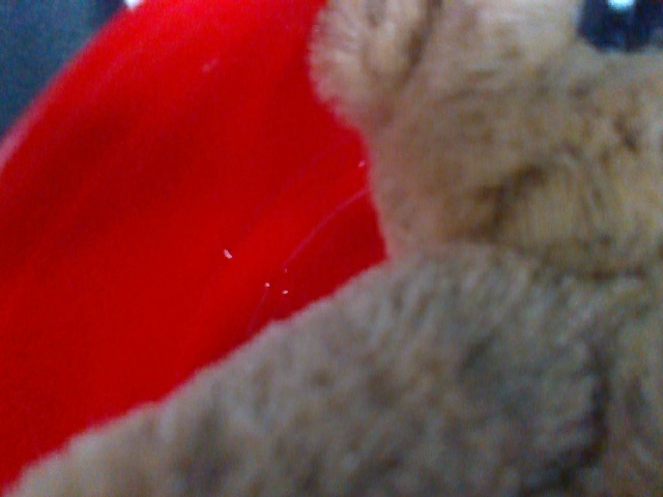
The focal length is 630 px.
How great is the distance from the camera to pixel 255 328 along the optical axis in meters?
0.15

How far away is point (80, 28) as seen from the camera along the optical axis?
154 mm

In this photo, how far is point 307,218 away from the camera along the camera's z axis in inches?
5.95

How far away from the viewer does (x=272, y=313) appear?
151 millimetres

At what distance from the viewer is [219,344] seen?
5.94 inches

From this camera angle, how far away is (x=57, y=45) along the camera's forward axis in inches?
6.05

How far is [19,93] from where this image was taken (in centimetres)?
15.4
